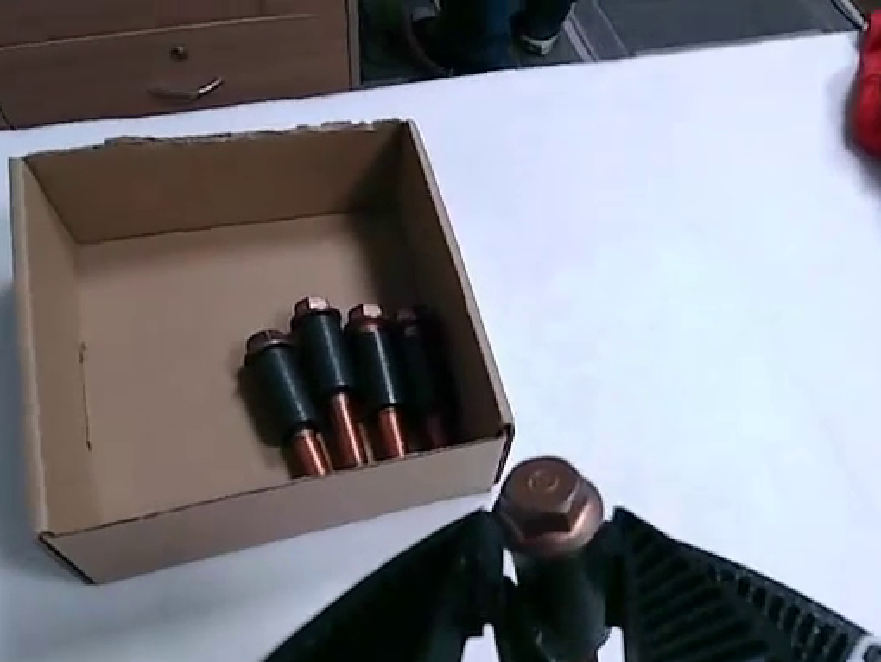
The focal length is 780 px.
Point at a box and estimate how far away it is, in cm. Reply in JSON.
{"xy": [159, 251], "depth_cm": 35.4}
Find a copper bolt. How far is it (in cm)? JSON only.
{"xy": [306, 445], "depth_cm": 30.8}
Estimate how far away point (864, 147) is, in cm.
46.2
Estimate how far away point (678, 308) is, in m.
0.384
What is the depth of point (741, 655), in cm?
9.4
